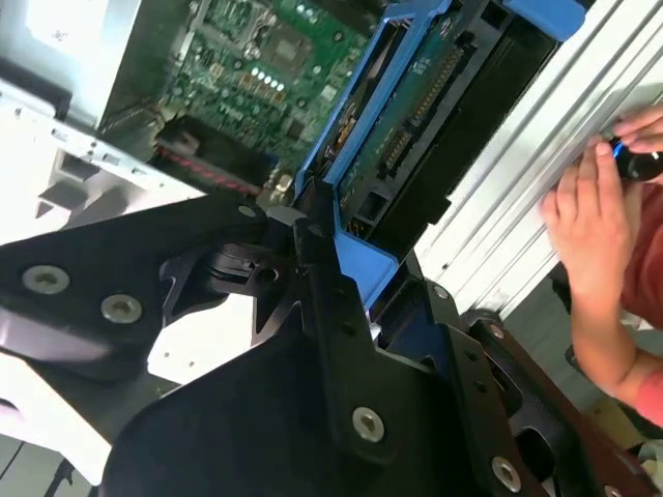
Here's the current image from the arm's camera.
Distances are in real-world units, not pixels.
Quick check: how far is the spot at (173, 397) from the spot at (392, 164)? Answer in a sentence. Answer: I'd say 9.3 cm.
From where the camera stands, is the spot at (118, 343) or the disk seen at (405, 124) closer? Tell me briefly. Answer: Closer: the spot at (118, 343)
From the camera, how far is the spot at (124, 137)? Tell me briefly. Answer: 34.3 cm from the camera.
Which has more distance from the camera: the spot at (362, 250) or the spot at (131, 98)? Answer in a sentence. Answer: That's the spot at (131, 98).
